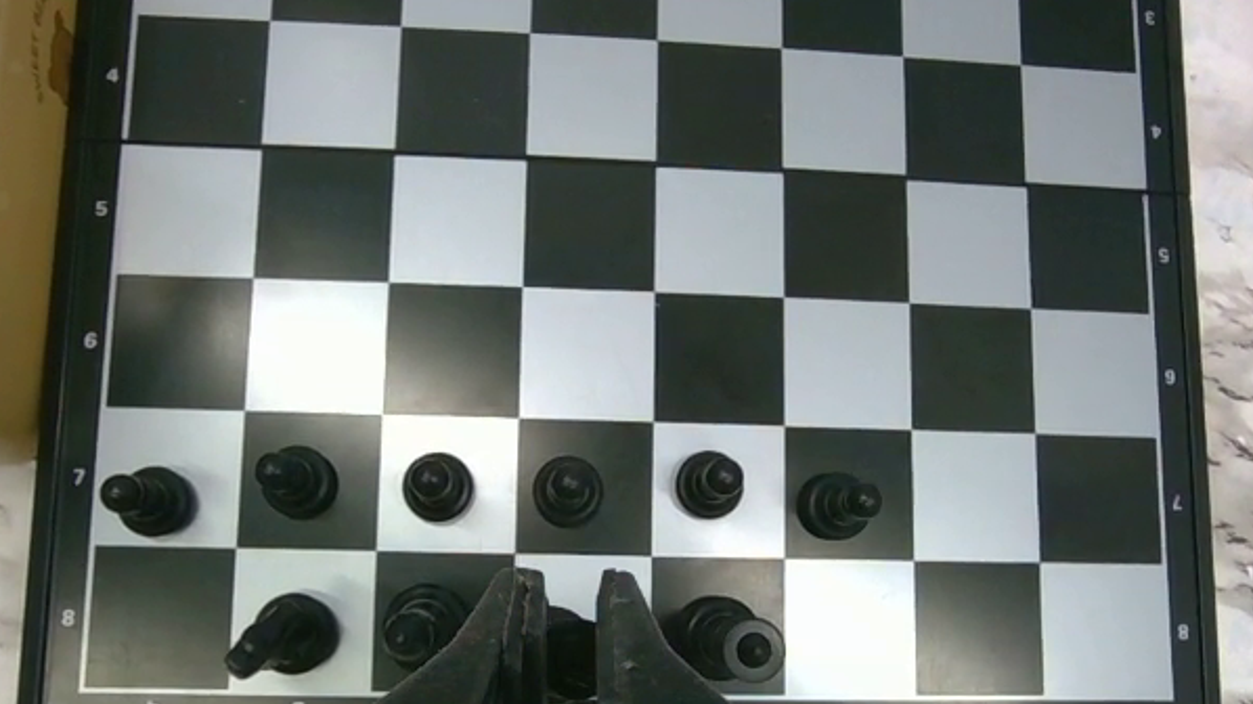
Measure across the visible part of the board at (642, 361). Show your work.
Real size ≈ 27.8 cm
Endpoints: (49, 361), (1195, 361)
Apparent size = 1195 - 49 = 1146 px
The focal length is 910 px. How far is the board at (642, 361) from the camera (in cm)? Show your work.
Depth = focal length · real size / apparent size = 910 · 27.8 / 1146 = 22.1 cm
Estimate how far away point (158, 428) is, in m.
0.207
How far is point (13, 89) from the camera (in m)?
0.192
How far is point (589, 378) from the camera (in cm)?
21.5
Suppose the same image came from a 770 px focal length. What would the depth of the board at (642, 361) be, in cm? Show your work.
Depth = focal length · real size / apparent size = 770 · 27.8 / 1146 = 18.7 cm
